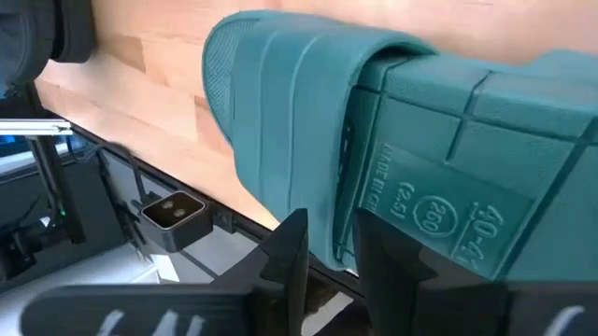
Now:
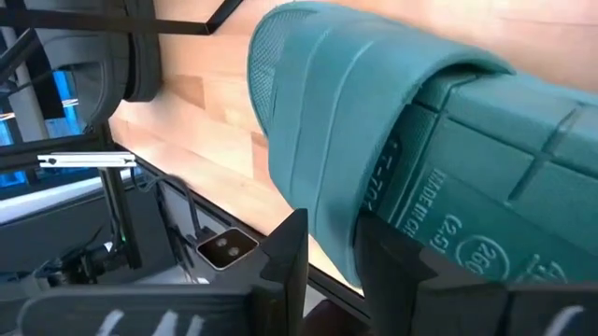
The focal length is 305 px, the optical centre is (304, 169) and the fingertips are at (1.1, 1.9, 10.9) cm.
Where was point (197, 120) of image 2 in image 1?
[137, 84]
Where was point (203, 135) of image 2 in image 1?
[144, 100]
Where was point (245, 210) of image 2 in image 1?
[190, 173]
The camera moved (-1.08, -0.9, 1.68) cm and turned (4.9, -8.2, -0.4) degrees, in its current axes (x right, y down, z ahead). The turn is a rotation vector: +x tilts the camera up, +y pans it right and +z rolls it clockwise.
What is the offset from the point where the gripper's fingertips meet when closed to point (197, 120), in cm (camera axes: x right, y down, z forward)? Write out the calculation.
In image 1: (137, 84)
Lens distortion: small
Corrected for the turn = (137, 84) rotated by (-4.9, 8.2, 0.4) degrees = (193, 115)
Parallax in y = 115 − 120 = -5 px, too small to triangulate
Depth ≈ 30.5 cm
Right of the camera = (x − centre x) × depth / focal length = (197 − 304) × 30.5 / 305 = -10.7 cm
Down from the camera = (y − centre y) × depth / focal length = (120 − 169) × 30.5 / 305 = -4.9 cm
From the fingertips = (right, down, depth) − fingertips = (-10.7, -4.9, 30.5) − (1.1, 1.9, 10.9) = (-11.8, -6.8, 19.6) cm
Between the fingers? no
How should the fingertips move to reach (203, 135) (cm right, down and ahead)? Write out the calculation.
In image 1: (144, 100)
Lens distortion: small
Corrected for the turn = (144, 100) rotated by (-4.9, 8.2, 0.4) degrees = (198, 129)
Parallax in y = 129 − 135 = -6 px, too small to triangulate
Depth ≈ 30.6 cm
Right of the camera ≈ -10.3 cm
Down from the camera ≈ -3.4 cm
From the fingertips = (right, down, depth) − fingertips = (-10.3, -3.4, 30.6) − (1.1, 1.9, 10.9) = (-11.4, -5.3, 19.7) cm
Between the fingers? no
